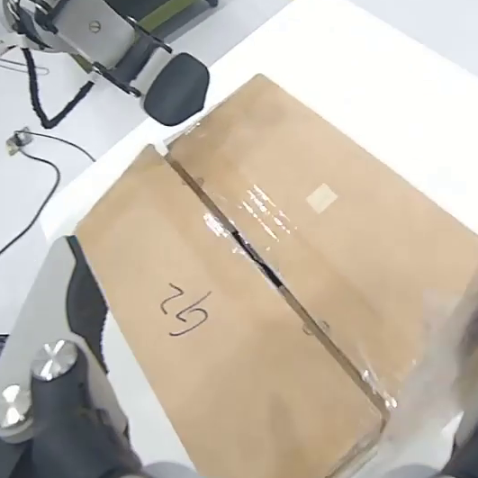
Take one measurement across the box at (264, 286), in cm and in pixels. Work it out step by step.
True size ~ 24.1 cm
Opposite edges: (167, 413), (367, 153)
Size in the image = sqrt((367 - 167)**2 + (413 - 153)**2) = 328 px
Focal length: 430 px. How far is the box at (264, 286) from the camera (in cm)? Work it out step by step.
Depth = focal length * true size / size in the image = 430 * 24.1 / 328 = 31.6 cm
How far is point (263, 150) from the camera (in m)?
0.37
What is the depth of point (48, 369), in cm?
7.9
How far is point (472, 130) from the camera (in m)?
0.50
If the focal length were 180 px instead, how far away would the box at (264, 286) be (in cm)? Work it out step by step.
Depth = focal length * true size / size in the image = 180 * 24.1 / 328 = 13.2 cm
